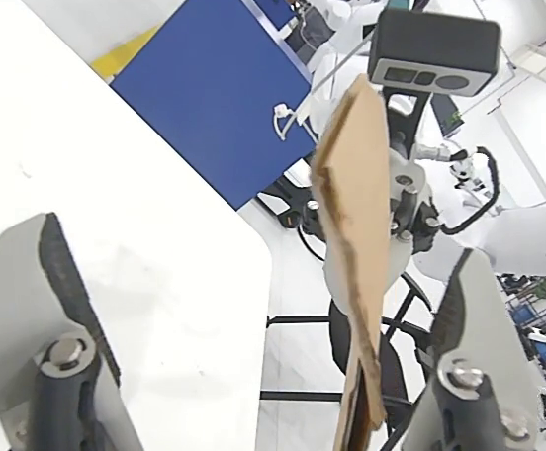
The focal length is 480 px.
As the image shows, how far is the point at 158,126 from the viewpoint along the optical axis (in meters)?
1.634

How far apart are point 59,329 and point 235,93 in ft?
5.076

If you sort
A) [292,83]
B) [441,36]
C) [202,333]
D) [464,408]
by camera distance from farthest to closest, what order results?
1. [292,83]
2. [202,333]
3. [441,36]
4. [464,408]

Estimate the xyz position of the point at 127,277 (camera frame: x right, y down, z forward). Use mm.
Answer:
(-160, 57, 515)

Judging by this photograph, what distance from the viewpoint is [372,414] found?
14.6cm

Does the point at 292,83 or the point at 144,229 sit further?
the point at 292,83

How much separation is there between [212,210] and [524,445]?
698 mm

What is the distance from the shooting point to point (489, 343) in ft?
0.324

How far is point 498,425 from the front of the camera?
0.256 ft

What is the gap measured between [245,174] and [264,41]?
0.453 meters

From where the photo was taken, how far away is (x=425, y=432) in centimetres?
9.1

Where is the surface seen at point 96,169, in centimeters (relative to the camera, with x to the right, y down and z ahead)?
(-21.8, -6.9, 58.4)

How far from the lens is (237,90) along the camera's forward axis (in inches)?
61.46

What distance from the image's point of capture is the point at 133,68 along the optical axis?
156.4 cm

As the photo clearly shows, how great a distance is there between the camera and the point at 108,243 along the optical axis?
0.523 meters

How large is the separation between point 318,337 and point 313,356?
0.181 m

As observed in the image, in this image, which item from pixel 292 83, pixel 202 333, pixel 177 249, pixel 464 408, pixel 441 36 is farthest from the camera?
pixel 292 83

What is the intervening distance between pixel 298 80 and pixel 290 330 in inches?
45.66

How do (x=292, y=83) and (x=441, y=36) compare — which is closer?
(x=441, y=36)

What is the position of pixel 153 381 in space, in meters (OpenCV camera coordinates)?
(-0.116, 0.152, 0.453)

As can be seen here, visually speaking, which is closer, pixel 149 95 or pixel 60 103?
pixel 60 103

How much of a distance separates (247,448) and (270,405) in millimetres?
1312

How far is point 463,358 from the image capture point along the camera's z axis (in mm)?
94
